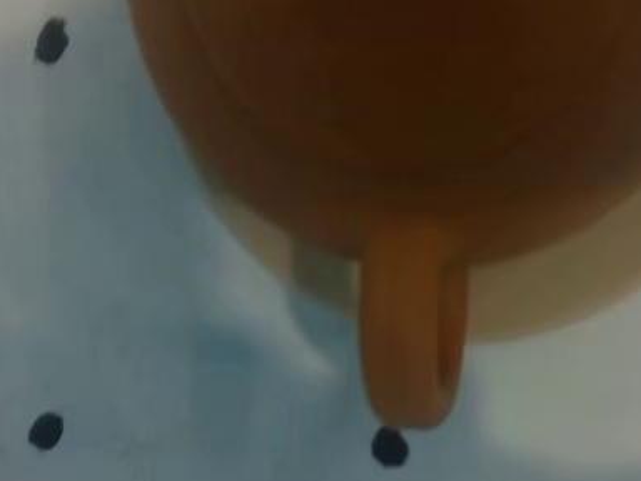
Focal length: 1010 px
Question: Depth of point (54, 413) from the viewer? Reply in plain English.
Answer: Maybe 22.0 centimetres.

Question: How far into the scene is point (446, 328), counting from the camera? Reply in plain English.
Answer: 15.7 centimetres, roughly.

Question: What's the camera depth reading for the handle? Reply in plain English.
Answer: About 14.3 centimetres.

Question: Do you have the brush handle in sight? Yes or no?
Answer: no

